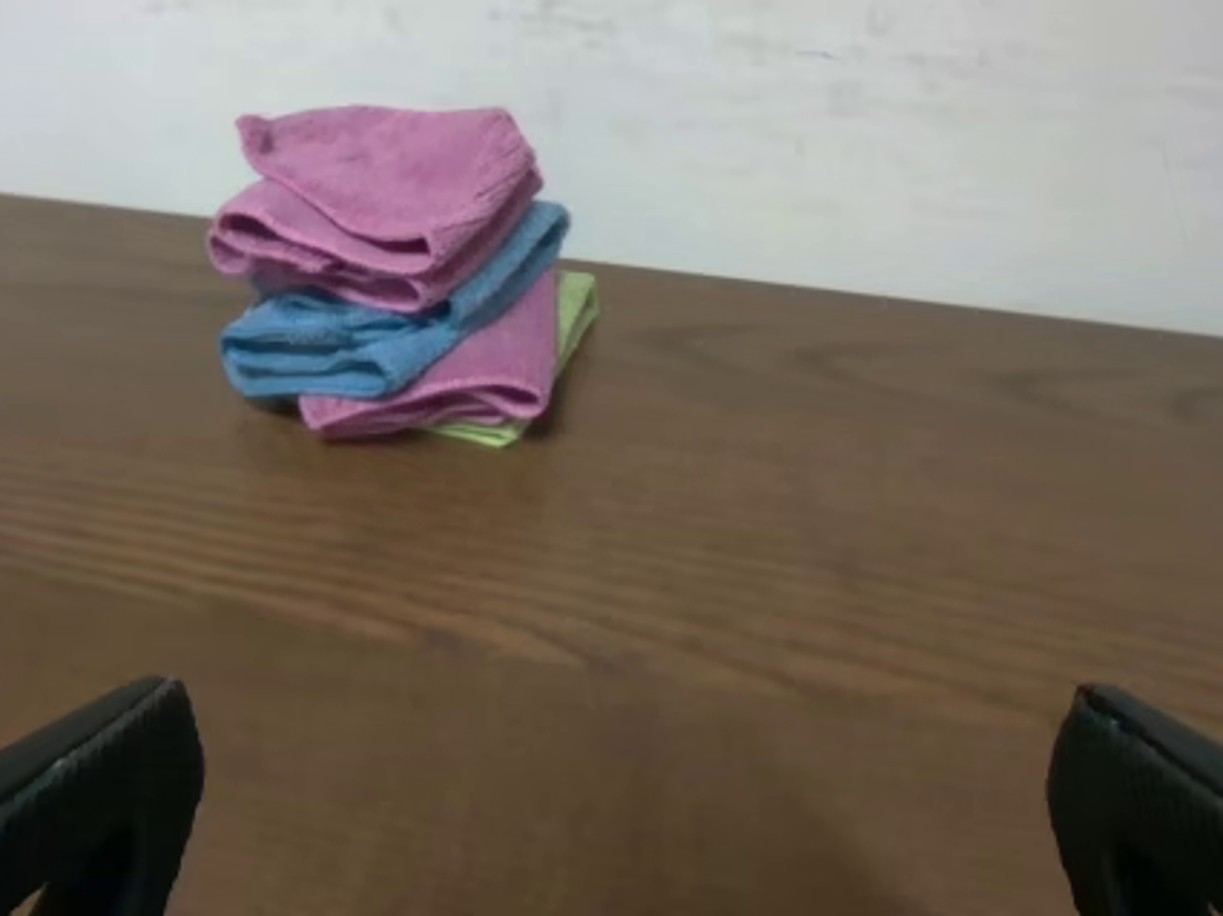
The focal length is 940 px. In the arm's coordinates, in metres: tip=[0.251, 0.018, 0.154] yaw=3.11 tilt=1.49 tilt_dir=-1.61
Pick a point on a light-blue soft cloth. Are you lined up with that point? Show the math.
Light-blue soft cloth: pixel (308, 346)
Where the gripper would land if lowered straight down: below the picture
Gap right in the picture ≈ -0.126 m
Gap up in the picture ≈ 0.297 m
Picture right, in the arm's axes = (cos(yaw), sin(yaw)) = (cos(3.11), sin(3.11)) = (-1.000, 0.032)
Picture up, in the arm's axes = (-sin(yaw), cos(yaw)) = (-0.032, -1.000)
Move = gap right × picture right + gap up × picture up = -0.126 × (-1.000, 0.032) + 0.297 × (-0.032, -1.000) = (0.116, -0.301) m
Goal = tip + move = (0.251, 0.018) + (0.116, -0.301) = (0.367, -0.283) m
Length of the move = √(0.116² + (-0.301)²) = 0.323 m
Lined up (within 0.02 m)? 0.323 ≥ 0.02, so no
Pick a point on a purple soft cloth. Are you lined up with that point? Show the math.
Purple soft cloth: pixel (486, 386)
Where the gripper would land if lowered straight down: below the picture
Gap right in the picture ≈ -0.047 m
Gap up in the picture ≈ 0.291 m
Picture right, in the arm's axes = (cos(yaw), sin(yaw)) = (cos(3.11), sin(3.11)) = (-1.000, 0.032)
Picture up, in the arm's axes = (-sin(yaw), cos(yaw)) = (-0.032, -1.000)
Move = gap right × picture right + gap up × picture up = -0.047 × (-1.000, 0.032) + 0.291 × (-0.032, -1.000) = (0.038, -0.293) m
Goal = tip + move = (0.251, 0.018) + (0.038, -0.293) = (0.289, -0.275) m
Length of the move = √(0.038² + (-0.293)²) = 0.295 m
Lined up (within 0.02 m)? 0.295 ≥ 0.02, so no
